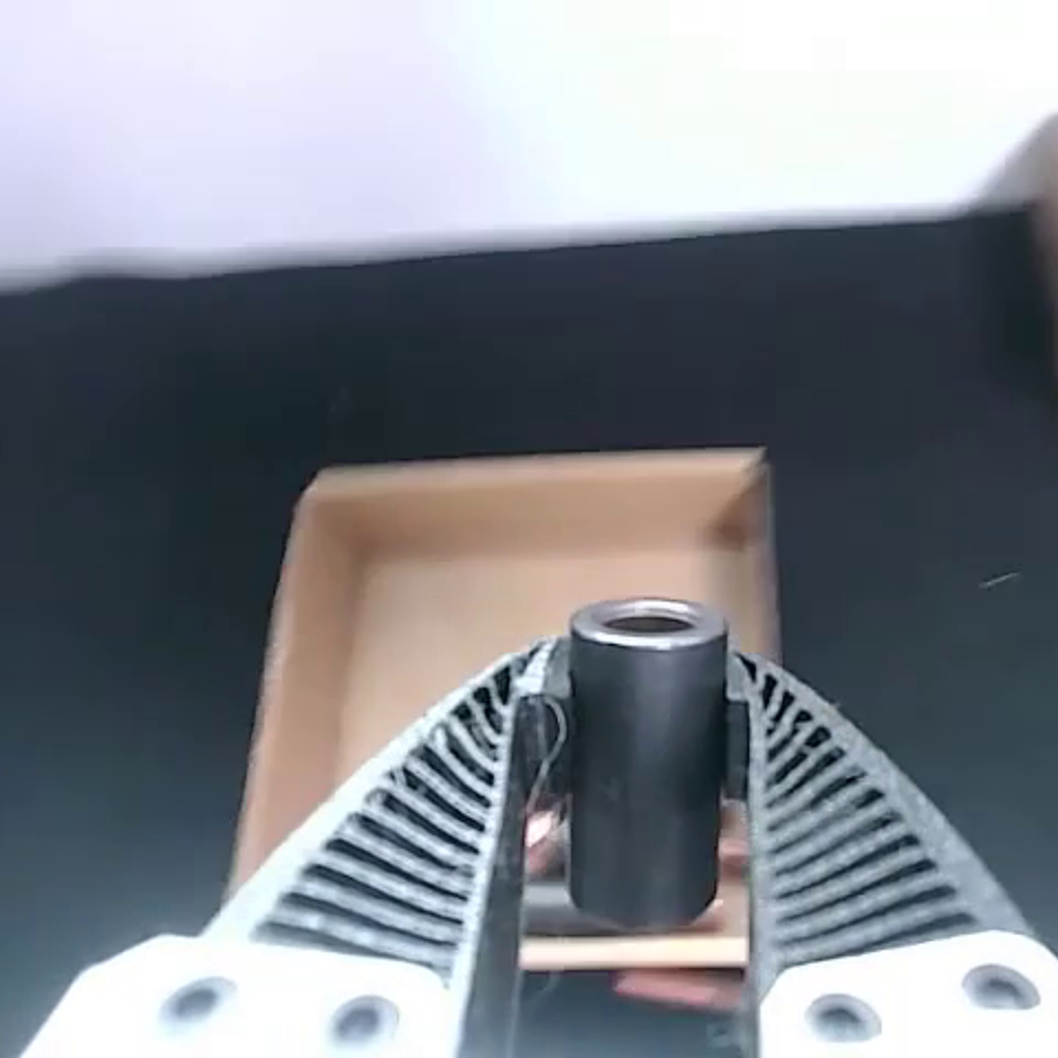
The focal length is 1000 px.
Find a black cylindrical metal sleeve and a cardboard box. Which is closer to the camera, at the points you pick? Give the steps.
Black cylindrical metal sleeve: pixel (649, 662), depth ≈ 11.6 cm
Cardboard box: pixel (428, 571), depth ≈ 38.6 cm
Comparison: 11.6 < 38.6
Closer: black cylindrical metal sleeve
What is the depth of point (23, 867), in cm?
36.8
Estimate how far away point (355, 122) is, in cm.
38.0
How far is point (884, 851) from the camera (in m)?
0.10
